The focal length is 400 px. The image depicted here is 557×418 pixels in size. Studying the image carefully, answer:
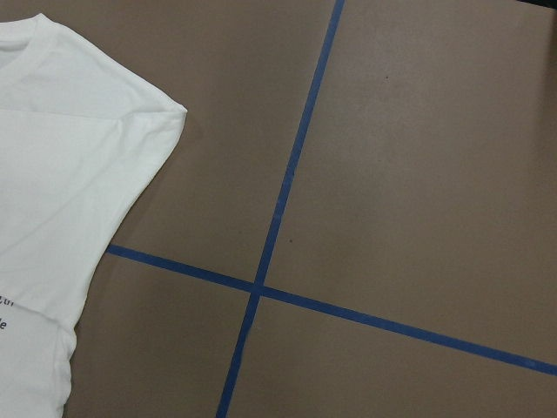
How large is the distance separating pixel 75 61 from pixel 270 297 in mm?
348

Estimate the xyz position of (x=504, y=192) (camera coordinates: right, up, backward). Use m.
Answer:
(0.240, 0.017, -0.429)

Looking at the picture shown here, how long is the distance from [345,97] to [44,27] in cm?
35.9

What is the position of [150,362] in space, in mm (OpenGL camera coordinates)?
(-128, -154, -398)

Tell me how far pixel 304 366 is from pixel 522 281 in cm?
23.9

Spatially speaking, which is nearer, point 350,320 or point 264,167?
point 350,320

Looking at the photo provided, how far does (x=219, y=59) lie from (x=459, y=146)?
28.6 cm

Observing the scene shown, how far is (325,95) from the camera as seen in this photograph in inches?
17.85

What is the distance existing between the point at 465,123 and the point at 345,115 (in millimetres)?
133

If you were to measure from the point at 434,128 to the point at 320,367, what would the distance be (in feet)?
0.923

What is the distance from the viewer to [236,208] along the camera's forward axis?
429mm

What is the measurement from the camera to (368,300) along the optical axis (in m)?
0.409

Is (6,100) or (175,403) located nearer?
(175,403)

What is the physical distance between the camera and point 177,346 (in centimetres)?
40.1

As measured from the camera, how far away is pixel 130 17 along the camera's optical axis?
1.557 feet

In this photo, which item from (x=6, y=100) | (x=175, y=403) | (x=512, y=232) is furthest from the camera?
(x=6, y=100)

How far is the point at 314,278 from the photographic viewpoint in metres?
0.414

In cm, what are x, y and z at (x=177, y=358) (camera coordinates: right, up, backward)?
(-10.2, -14.9, -39.9)

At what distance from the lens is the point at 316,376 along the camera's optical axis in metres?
0.395

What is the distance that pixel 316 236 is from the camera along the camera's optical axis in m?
0.422

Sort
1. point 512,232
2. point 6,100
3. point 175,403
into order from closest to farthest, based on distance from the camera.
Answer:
point 175,403
point 512,232
point 6,100

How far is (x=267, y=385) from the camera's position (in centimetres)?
39.4

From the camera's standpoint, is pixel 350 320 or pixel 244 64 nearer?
pixel 350 320
